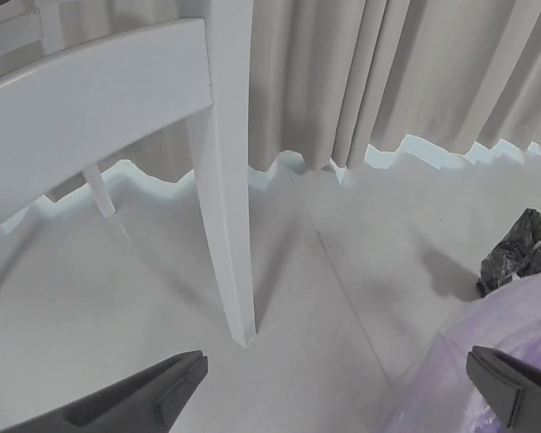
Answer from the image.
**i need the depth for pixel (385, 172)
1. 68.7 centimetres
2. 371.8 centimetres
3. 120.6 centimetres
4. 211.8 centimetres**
1

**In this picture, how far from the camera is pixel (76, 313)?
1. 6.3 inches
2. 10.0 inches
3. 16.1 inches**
3

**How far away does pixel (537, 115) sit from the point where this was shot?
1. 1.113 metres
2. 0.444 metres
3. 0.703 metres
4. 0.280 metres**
3

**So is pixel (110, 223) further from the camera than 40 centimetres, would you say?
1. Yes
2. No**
1

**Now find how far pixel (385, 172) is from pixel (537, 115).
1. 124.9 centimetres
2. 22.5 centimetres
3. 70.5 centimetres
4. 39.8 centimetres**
3

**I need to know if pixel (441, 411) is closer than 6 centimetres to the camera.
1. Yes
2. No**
2

